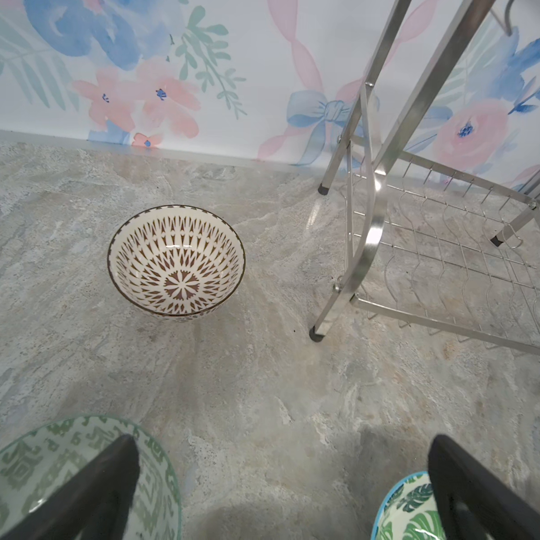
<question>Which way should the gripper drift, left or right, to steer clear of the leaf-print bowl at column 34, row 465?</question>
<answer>right</answer>
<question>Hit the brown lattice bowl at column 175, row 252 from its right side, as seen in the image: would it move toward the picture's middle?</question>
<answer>no</answer>
